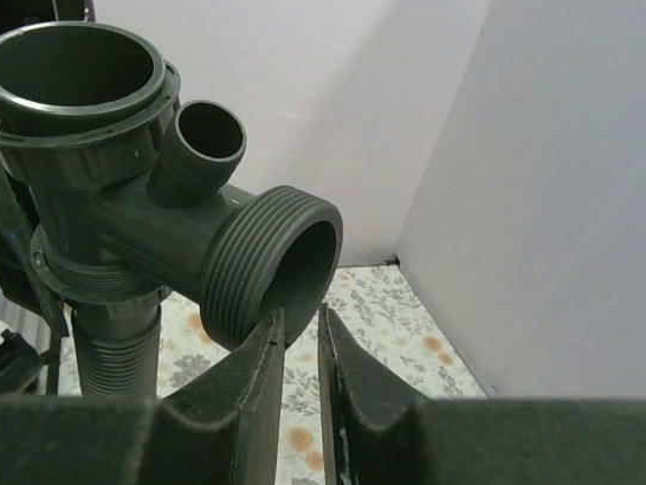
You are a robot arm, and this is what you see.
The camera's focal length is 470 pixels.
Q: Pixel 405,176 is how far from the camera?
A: 1.021 meters.
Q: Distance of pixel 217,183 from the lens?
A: 0.150 meters.
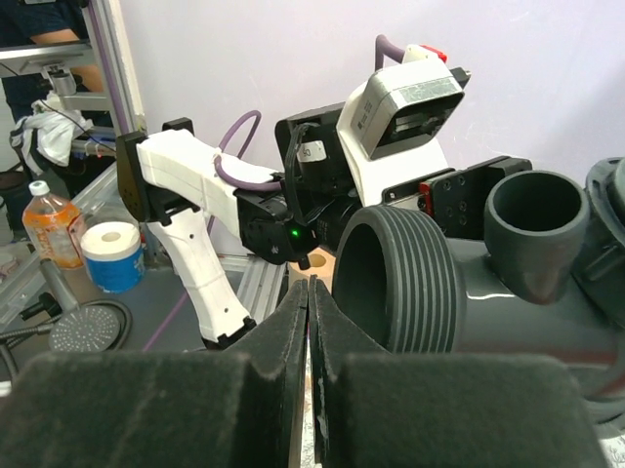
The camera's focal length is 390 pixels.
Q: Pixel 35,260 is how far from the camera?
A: 0.870 meters.
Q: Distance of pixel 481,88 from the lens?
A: 0.639 meters.
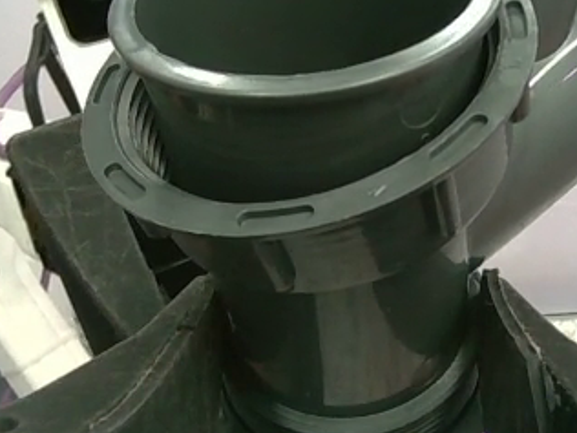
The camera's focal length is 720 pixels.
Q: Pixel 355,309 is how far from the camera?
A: 0.113 meters.
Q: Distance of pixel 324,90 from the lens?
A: 0.085 meters.
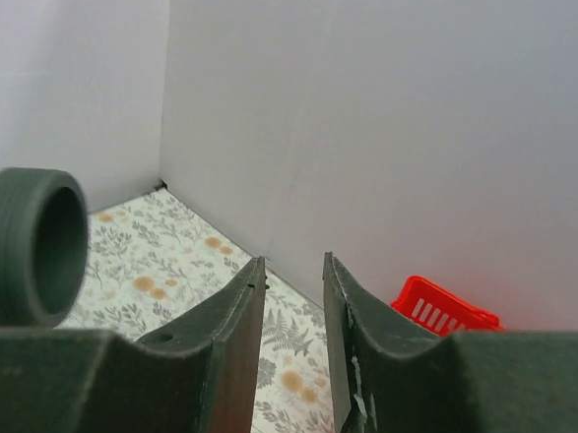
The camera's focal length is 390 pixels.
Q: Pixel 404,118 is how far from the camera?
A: 0.642 meters.
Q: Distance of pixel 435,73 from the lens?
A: 0.590 meters.
